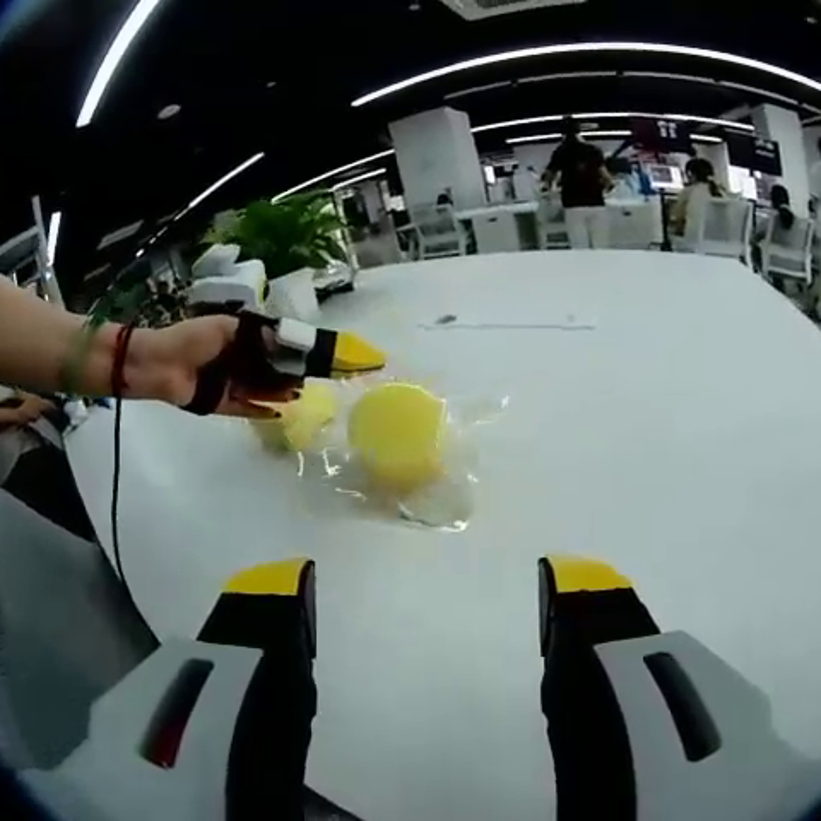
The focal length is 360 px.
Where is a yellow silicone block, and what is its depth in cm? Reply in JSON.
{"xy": [395, 426], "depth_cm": 29.2}
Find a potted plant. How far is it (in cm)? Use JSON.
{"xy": [289, 235], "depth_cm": 72.6}
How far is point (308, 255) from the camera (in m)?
0.740
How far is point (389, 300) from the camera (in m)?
0.835
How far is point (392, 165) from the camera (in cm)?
482.5
